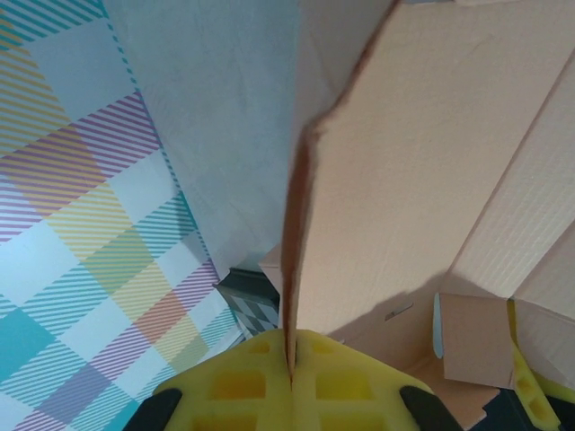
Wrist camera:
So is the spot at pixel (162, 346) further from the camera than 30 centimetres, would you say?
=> yes
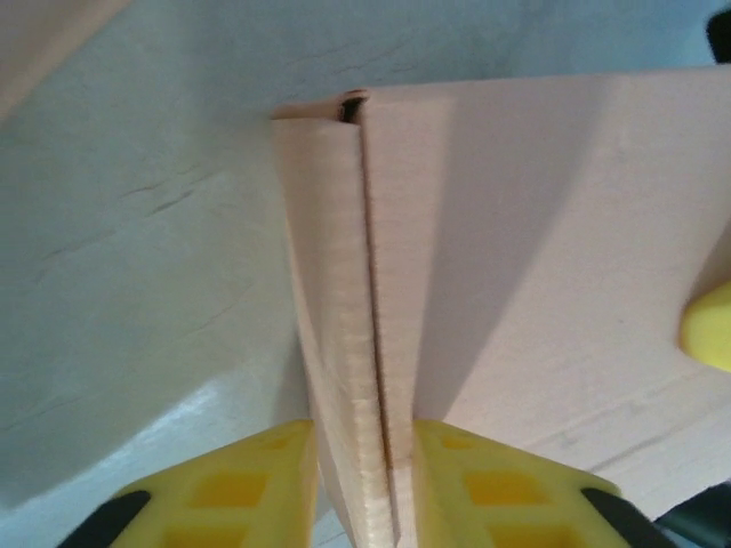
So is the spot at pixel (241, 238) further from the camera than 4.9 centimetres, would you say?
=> yes
